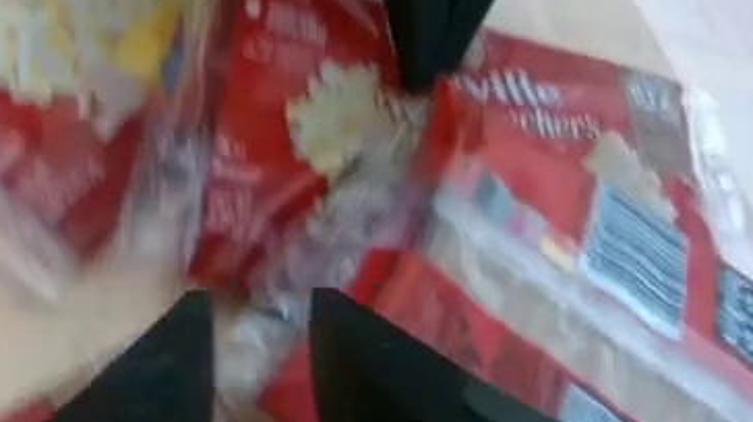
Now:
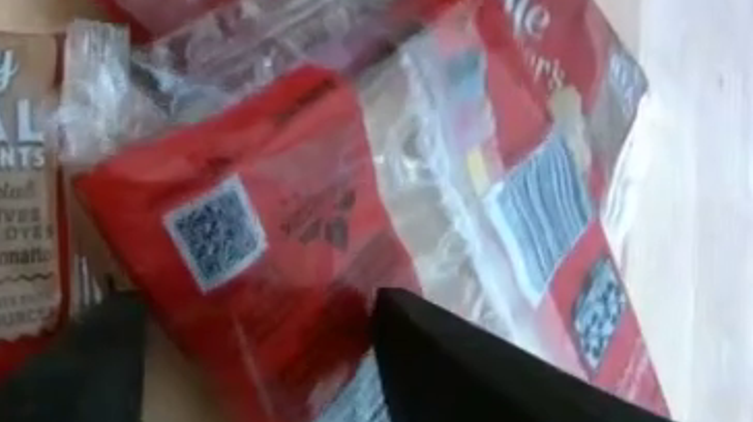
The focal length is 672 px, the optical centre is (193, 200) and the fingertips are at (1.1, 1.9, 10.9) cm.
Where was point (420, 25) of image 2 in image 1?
[438, 182]
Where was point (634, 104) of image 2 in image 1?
[676, 106]
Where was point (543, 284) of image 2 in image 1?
[675, 317]
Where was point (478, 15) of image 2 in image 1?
[479, 141]
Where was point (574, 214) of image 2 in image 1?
[665, 245]
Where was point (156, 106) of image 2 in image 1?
[287, 326]
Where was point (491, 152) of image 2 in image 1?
[556, 235]
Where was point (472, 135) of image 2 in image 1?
[531, 233]
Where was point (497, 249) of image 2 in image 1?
[612, 305]
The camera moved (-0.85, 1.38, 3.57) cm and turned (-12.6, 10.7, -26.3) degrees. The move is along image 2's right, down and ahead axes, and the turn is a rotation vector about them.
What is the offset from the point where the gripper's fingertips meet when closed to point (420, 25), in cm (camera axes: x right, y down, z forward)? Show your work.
Same point in image 1: (438, 182)
Lens distortion: small
Without the rotation = (438, 182) rotated by (12.6, -10.7, 26.3) degrees = (326, 121)
Disparity in y = 121 − 25 = 96 px
Pixels from centre = 121 − 200 = -79 px
Depth = (focal length × move down − pixels from centre × move ahead) ÷ disparity = (672 × 1.38 − (-79) × 3.57) ÷ 96 = (927.36 − (-282.03)) ÷ 96 = 1209.39 ÷ 96 = 12.6 cm
Right of the camera = (x − centre x) × depth ÷ focal length = (420 − 193) × 12.6 ÷ 672 = 4.3 cm
Down from the camera = (y − centre y) × depth ÷ focal length = (25 − 200) × 12.6 ÷ 672 = -3.3 cm
Offset = (right, down, depth) − fingertips = (4.3, -3.3, 12.6) − (1.1, 1.9, 10.9) = (3.2, -5.2, 1.7) cm
Is that point where the fingertips would close? no
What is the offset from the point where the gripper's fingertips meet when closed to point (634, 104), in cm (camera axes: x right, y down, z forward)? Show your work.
Same point in image 1: (676, 106)
Lens distortion: small
Without the rotation = (676, 106) rotated by (12.6, -10.7, 26.3) degrees = (540, 155)
Disparity in x = 540 − 634 = -94 px
Pixels from centre = 540 − 193 = 347 px
Depth = (focal length × move right − pixels from centre × move ahead) ÷ disparity = (672 × (-0.85) − 347 × 3.57) ÷ (-94) = (-571.2 − 1238.79) ÷ (-94) = -1809.99 ÷ (-94) = 19.3 cm
Right of the camera = (x − centre x) × depth ÷ focal length = (634 − 193) × 19.3 ÷ 672 = 12.7 cm
Down from the camera = (y − centre y) × depth ÷ focal length = (104 − 200) × 19.3 ÷ 672 = -2.8 cm
Offset = (right, down, depth) − fingertips = (12.7, -2.8, 19.3) − (1.1, 1.9, 10.9) = (11.6, -4.7, 8.4) cm
Is that point where the fingertips would close? no
